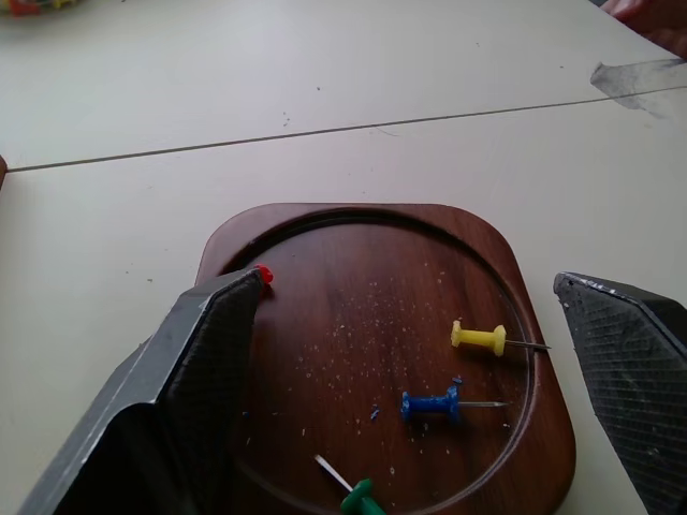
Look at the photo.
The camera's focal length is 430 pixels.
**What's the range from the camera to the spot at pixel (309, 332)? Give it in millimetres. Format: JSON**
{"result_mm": 121}

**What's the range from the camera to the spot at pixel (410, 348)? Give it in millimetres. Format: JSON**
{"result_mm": 120}

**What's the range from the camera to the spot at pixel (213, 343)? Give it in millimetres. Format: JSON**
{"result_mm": 72}

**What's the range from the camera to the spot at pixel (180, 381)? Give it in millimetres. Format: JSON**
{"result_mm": 61}

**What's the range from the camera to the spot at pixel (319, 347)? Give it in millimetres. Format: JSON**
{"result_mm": 118}

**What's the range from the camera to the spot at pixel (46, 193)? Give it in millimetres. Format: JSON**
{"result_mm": 159}

